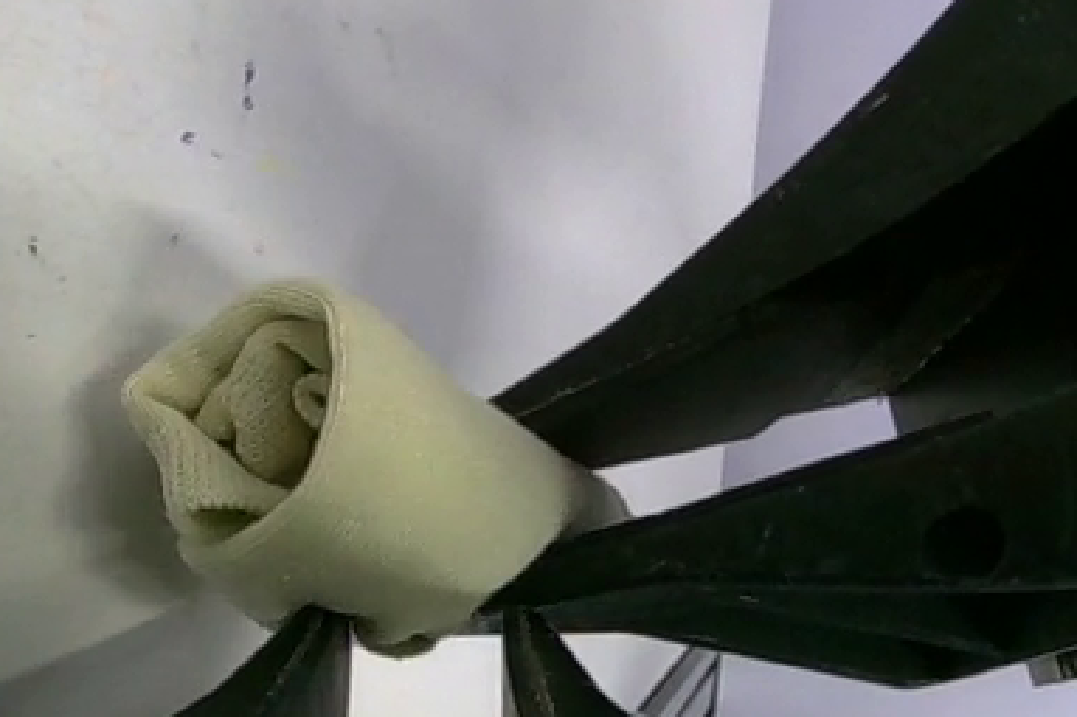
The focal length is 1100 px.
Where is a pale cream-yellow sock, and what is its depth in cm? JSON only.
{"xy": [358, 473], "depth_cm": 11.5}
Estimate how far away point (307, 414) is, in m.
0.123
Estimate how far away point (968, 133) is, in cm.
11.0
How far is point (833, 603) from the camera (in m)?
0.140
